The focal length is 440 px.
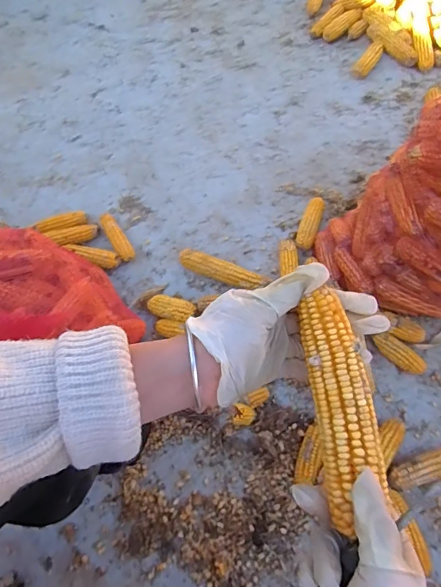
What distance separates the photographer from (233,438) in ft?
2.747

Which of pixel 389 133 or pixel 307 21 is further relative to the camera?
pixel 307 21

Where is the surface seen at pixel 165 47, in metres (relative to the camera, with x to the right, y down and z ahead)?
(-0.175, -0.790, 1.361)

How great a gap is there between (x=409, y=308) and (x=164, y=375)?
73.4 centimetres

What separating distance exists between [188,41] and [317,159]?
0.624 metres

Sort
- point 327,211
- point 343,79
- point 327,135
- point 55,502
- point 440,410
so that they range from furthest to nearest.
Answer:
point 343,79 → point 327,135 → point 327,211 → point 440,410 → point 55,502

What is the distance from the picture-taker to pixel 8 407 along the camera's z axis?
0.911ft

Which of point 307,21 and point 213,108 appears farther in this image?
point 307,21

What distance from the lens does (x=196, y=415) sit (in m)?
0.847

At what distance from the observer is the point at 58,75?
1283 mm

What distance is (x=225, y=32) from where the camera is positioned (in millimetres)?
1410

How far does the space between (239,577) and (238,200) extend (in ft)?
2.574

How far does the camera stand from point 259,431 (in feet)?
2.746

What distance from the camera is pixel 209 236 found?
1.036 metres

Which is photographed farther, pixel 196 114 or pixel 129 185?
pixel 196 114

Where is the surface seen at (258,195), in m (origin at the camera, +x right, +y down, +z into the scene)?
(0.095, -0.250, 1.099)

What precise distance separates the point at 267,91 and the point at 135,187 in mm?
510

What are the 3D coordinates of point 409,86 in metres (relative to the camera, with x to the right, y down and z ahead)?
(0.569, -0.627, 1.325)

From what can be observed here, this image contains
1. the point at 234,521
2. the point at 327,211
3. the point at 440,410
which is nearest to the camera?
the point at 234,521

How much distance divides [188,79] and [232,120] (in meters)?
0.218

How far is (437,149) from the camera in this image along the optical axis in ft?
2.004

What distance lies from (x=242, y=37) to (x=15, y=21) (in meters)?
0.758

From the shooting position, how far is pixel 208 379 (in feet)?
1.047
